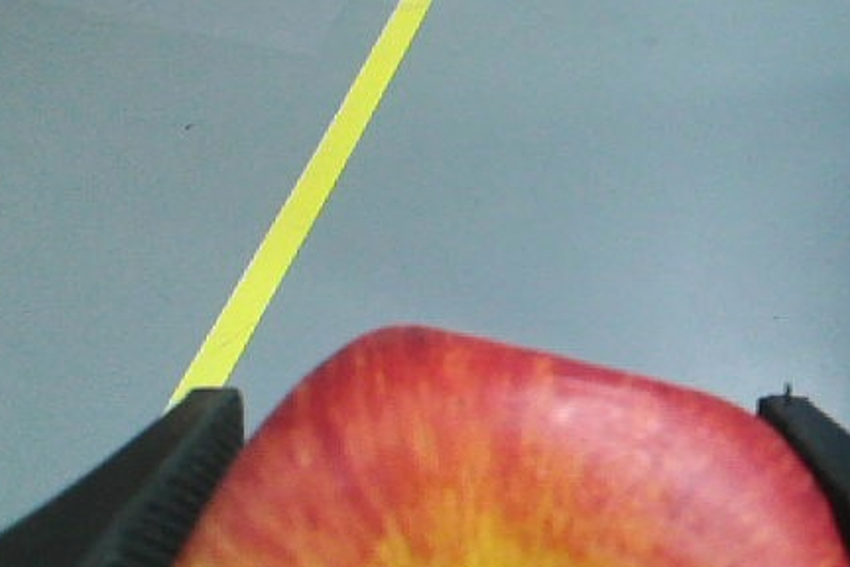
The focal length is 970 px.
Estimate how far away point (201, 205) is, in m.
1.464
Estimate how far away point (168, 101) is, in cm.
160.5
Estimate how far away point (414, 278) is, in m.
1.369
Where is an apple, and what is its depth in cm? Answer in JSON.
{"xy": [469, 530], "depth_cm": 9.2}
